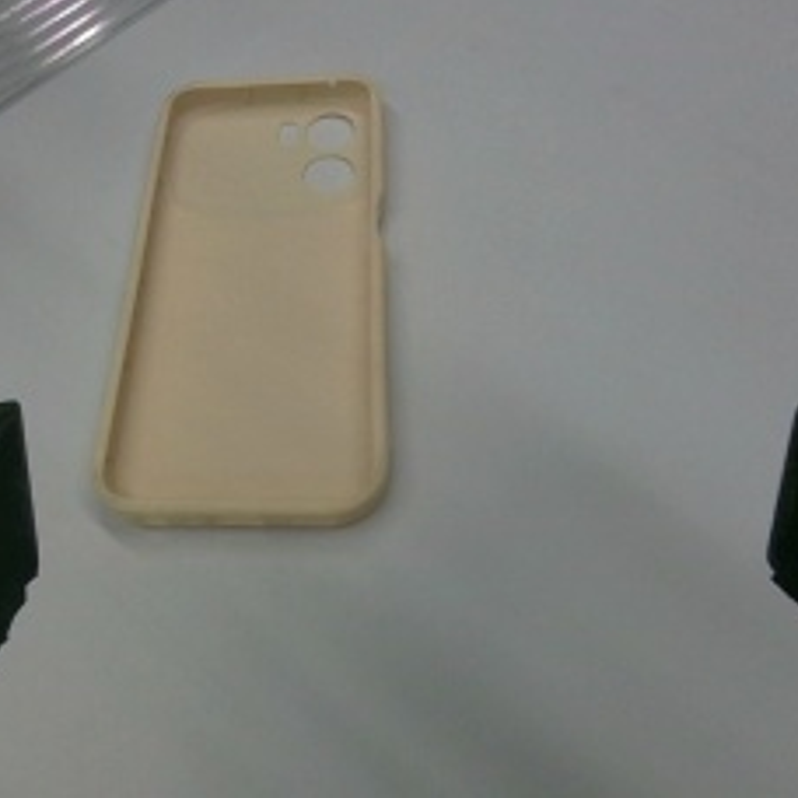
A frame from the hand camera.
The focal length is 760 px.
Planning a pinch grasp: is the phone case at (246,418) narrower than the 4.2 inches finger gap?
Yes

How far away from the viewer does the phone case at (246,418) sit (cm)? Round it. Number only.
22

